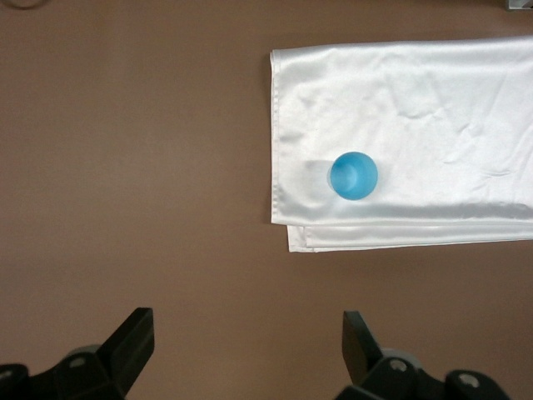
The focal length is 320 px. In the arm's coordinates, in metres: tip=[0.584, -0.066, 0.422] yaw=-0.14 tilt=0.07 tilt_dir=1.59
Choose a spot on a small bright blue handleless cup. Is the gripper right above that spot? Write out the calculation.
Small bright blue handleless cup: pixel (354, 171)
Going straight down, the gripper lands at: (266, 233)
Offset right in the picture ≈ 0.149 m
Offset up in the picture ≈ 0.106 m
Picture right, in the arm's axes = (cos(yaw), sin(yaw)) = (cos(-0.14), sin(-0.14)) = (0.990, -0.140)
Picture up, in the arm's axes = (-sin(yaw), cos(yaw)) = (0.140, 0.990)
Move = offset right × picture right + offset up × picture up = 0.149 × (0.990, -0.140) + 0.106 × (0.140, 0.990) = (0.162, 0.084) m
New position = tip + move = (0.584, -0.066) + (0.162, 0.084) = (0.746, 0.018) m
Distance to move = √(0.162² + 0.084²) = 0.182 m
Lined up (within 0.02 m)? 0.182 ≥ 0.02, so no
